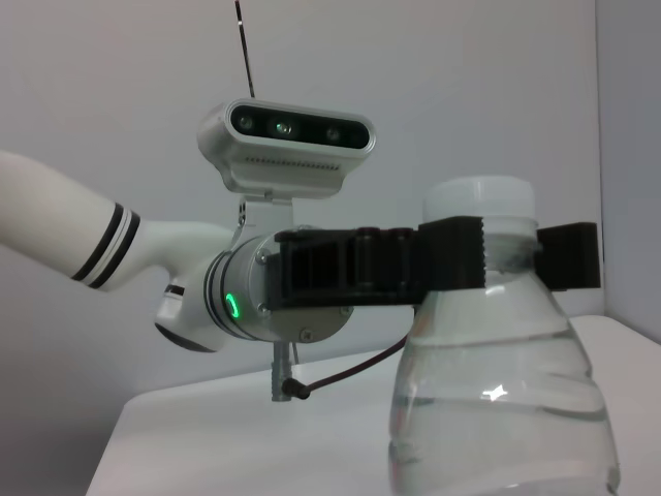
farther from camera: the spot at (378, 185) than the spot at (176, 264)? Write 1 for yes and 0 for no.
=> 1
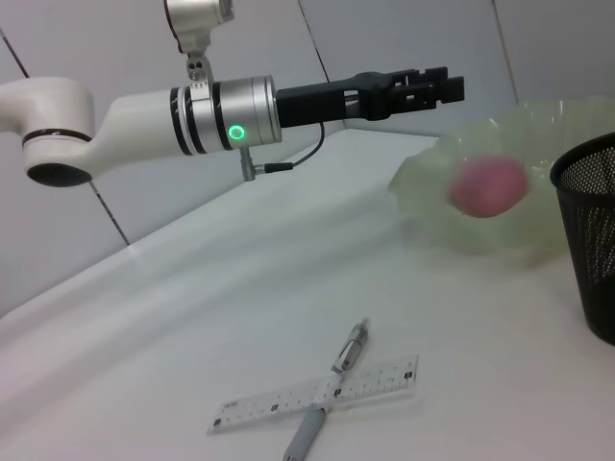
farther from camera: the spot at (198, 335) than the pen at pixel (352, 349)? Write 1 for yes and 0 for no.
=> 1
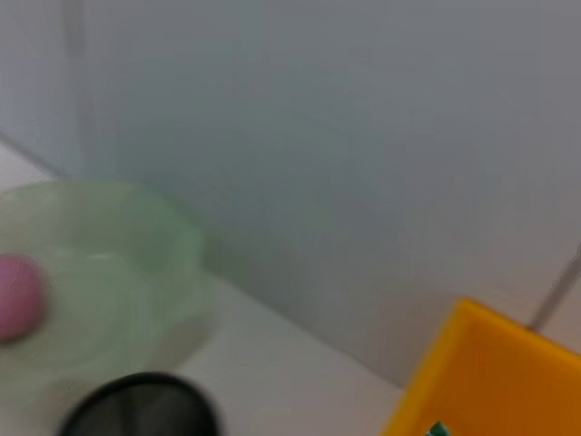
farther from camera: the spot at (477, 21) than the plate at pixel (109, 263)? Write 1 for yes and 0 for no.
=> 0
